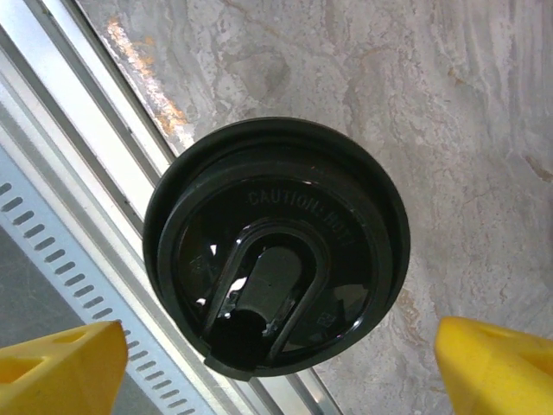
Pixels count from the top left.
width across the round black lid located at (277, 229): 7.9 cm
the round black lid located at (277, 229) camera distance: 9.5 cm
